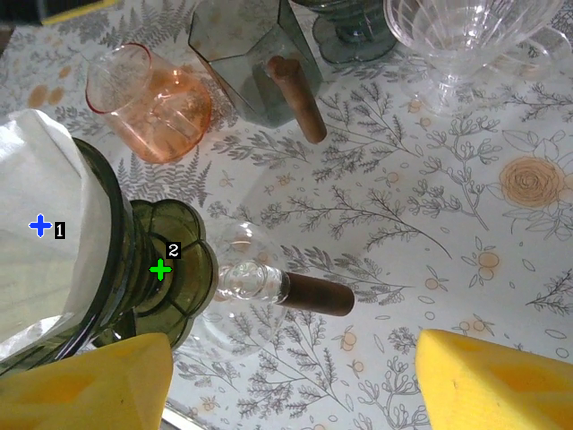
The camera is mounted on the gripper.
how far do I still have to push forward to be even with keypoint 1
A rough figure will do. In the gripper's forward direction, the gap from the tips to keypoint 1 measures 3 in.
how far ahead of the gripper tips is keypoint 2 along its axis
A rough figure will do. Ignoring sideways offset, keypoint 2 is ahead of the fingertips along the gripper's axis by 4 in.
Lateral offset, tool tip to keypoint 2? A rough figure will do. The lateral offset of keypoint 2 from the gripper fingertips is 3 in to the left.
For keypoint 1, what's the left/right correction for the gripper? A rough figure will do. The left/right displacement of keypoint 1 relative to the tool tip is 5 in to the left.
